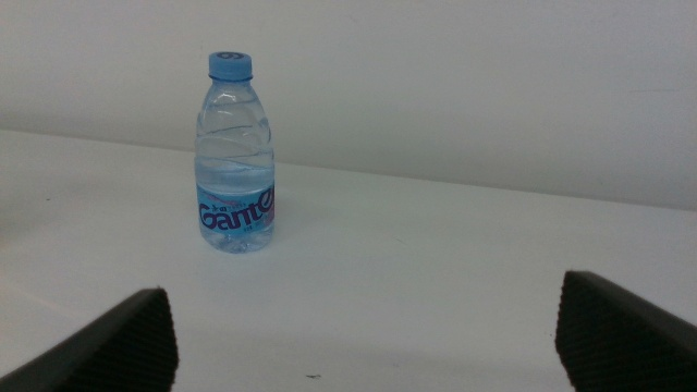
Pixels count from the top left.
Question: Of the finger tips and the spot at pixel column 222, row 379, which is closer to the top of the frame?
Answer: The finger tips

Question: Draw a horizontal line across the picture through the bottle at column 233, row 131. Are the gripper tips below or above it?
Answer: Below

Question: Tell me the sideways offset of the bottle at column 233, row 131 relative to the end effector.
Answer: Left: 95 millimeters

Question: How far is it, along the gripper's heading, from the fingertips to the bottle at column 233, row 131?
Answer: ~272 millimeters

